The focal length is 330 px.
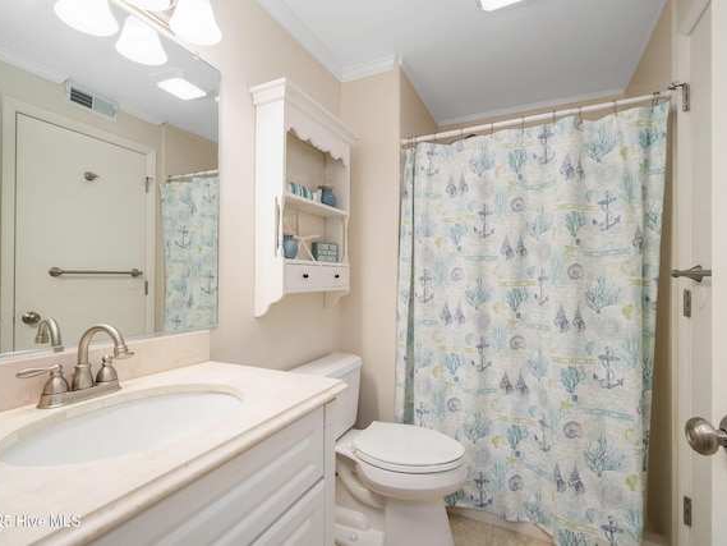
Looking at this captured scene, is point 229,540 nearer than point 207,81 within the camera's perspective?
Yes

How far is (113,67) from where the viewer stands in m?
0.98

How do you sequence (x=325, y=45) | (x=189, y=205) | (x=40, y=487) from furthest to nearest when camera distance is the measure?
(x=325, y=45), (x=189, y=205), (x=40, y=487)

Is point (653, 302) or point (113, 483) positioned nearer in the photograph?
point (113, 483)

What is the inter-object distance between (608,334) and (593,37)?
1498 mm

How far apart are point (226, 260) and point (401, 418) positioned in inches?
48.2

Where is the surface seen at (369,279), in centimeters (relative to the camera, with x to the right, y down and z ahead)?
(4, 4, 195)

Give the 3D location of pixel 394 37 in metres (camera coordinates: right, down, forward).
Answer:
(0.16, -1.21, 1.71)

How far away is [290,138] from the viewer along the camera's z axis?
1617 mm

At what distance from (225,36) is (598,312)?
1916 mm

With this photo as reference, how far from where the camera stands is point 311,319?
1.77m

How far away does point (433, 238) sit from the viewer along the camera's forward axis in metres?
1.79

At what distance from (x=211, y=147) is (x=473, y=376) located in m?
1.54

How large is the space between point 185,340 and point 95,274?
325mm

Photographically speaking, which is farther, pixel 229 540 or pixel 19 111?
pixel 19 111

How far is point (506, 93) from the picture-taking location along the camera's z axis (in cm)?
221

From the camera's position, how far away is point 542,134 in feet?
5.11

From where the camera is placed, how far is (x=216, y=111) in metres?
1.26

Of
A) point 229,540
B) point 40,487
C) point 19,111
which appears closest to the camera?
point 40,487

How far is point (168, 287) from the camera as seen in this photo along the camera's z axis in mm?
1096

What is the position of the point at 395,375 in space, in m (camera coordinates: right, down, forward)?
(0.18, 0.57, 1.85)

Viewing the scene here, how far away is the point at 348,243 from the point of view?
199 centimetres

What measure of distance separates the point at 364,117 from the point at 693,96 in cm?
147
